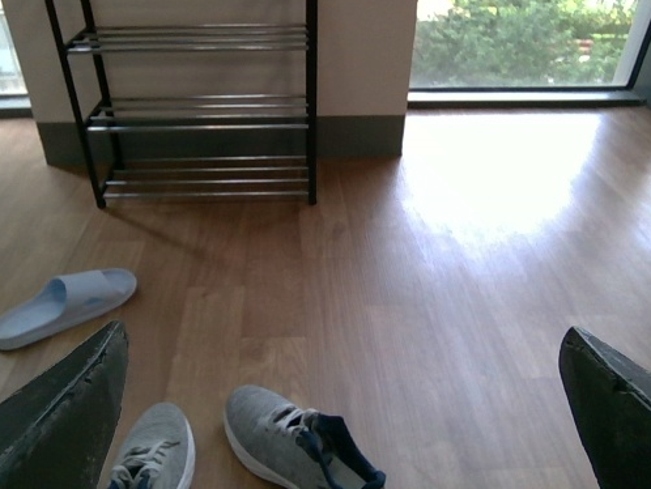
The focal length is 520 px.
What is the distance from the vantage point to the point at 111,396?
9.0 cm

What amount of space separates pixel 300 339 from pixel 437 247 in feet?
1.160

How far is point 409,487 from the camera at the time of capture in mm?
636

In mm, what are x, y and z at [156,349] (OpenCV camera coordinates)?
(-257, 159, 784)

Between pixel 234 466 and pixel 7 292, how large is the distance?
52.6 centimetres

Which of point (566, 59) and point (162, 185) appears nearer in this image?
point (162, 185)

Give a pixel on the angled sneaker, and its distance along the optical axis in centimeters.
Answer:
(302, 456), 54.7 centimeters

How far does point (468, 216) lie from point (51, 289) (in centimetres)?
80.5

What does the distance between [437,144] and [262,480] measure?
100.7 centimetres

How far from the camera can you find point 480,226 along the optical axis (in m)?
1.078

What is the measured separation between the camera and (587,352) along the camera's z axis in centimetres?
9.3

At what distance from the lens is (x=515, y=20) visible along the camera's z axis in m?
1.555

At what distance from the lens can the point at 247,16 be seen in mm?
1042

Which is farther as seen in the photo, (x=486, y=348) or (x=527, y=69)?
(x=527, y=69)

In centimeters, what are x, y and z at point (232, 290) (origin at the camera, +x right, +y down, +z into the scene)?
(-16.1, 7.9, 89.2)

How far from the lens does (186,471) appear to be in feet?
1.885

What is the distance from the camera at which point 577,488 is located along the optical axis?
0.644 metres

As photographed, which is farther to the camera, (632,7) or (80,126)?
(632,7)
